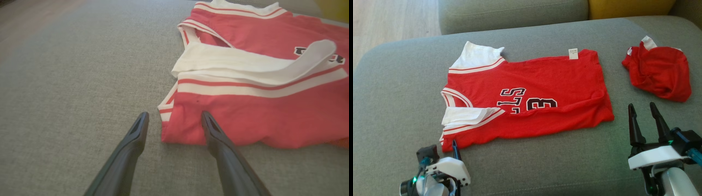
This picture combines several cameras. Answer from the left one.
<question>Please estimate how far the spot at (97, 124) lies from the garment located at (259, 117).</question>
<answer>That's roughly 13.6 centimetres.</answer>
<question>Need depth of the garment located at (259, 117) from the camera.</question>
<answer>10.4 centimetres.</answer>
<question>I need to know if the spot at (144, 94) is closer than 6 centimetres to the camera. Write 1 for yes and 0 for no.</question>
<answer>0</answer>
